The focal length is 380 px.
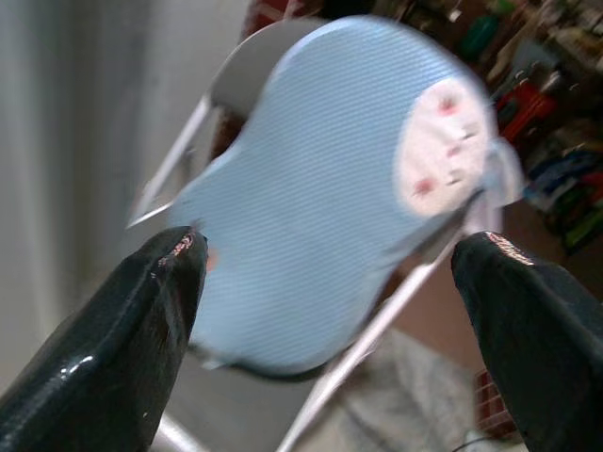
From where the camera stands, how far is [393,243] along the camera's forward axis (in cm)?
43.3

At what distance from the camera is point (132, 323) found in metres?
0.062

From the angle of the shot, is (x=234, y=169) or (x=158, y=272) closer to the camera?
(x=158, y=272)

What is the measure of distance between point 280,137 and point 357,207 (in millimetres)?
123

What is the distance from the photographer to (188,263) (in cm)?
8.7

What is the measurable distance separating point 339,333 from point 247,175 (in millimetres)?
214

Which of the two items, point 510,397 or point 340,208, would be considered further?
point 340,208

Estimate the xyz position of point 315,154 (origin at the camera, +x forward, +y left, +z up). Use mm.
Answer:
(444, -17, 74)

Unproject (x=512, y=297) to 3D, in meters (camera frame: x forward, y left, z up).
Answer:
(0.076, -0.042, -0.016)

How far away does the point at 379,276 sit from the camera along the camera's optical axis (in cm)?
43.8

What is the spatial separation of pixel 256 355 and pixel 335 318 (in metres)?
0.099

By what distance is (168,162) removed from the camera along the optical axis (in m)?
0.572

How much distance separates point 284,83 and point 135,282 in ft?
1.390

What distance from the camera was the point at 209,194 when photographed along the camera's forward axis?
47.1 cm

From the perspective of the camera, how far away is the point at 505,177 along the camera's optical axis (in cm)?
43.4

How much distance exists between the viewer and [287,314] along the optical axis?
0.436m
